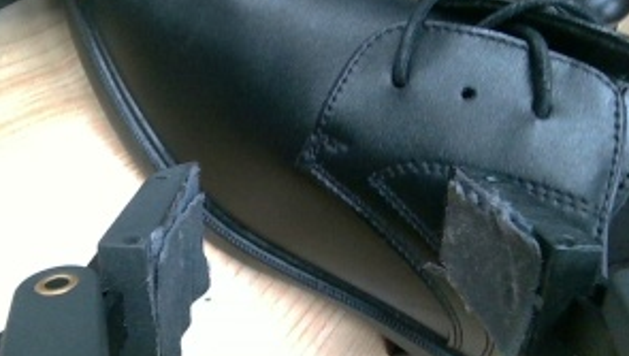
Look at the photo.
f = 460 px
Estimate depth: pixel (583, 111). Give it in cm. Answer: It's about 11.2 centimetres away.
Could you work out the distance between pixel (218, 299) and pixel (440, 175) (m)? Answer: ~0.088 metres
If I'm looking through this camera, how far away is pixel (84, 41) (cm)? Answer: About 16.0 centimetres.
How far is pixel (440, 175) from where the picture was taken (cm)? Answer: I'd say 11.8 centimetres.
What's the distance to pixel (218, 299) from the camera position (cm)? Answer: It's roughly 16.0 centimetres from the lens.
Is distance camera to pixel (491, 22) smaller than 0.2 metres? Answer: Yes.
